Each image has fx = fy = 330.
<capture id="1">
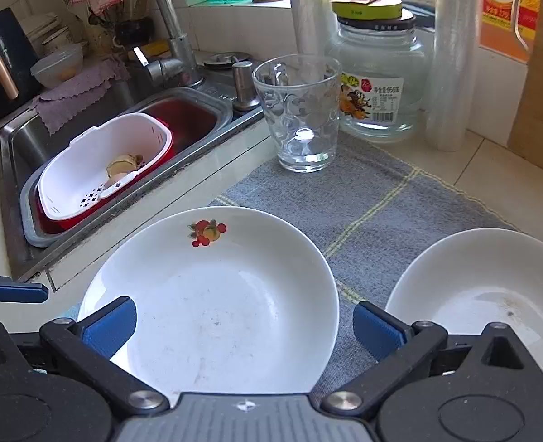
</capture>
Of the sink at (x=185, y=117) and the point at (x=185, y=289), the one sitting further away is the sink at (x=185, y=117).
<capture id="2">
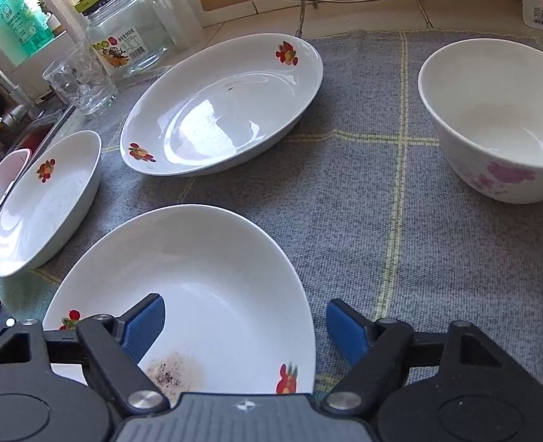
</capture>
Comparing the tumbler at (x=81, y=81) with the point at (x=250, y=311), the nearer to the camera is the point at (x=250, y=311).
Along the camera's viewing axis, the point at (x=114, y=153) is 32.1 centimetres out.
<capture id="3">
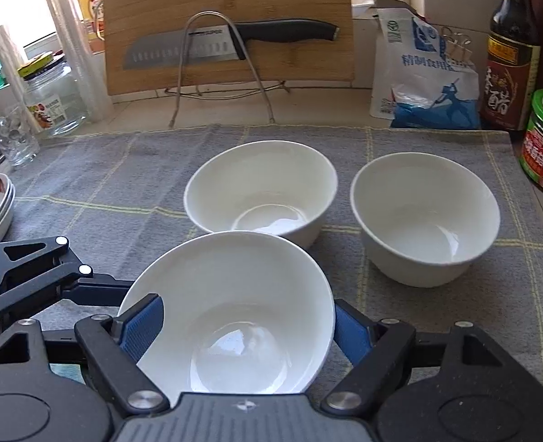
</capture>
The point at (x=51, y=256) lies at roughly 16.3 centimetres from the camera.
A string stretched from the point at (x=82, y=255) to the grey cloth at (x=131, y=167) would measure 13.7 centimetres.
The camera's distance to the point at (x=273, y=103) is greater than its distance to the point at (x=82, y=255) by 15.9 centimetres.
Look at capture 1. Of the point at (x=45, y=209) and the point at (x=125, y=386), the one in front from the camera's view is the point at (x=125, y=386).
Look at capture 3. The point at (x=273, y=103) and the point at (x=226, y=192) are 22.2 centimetres apart.
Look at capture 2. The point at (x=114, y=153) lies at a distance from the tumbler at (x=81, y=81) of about 14.2 centimetres.
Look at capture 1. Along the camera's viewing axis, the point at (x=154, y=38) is 73.0 centimetres out.
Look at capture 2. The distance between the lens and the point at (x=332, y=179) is 20.6 centimetres.
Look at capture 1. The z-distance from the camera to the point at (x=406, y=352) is 7.5 centimetres.
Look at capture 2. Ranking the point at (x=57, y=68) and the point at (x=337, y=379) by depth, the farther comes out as the point at (x=57, y=68).
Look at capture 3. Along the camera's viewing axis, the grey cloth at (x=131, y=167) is 38.0 centimetres out.
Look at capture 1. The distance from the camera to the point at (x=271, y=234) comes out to 23.9 centimetres.
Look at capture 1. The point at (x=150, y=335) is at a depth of 21.7 centimetres.
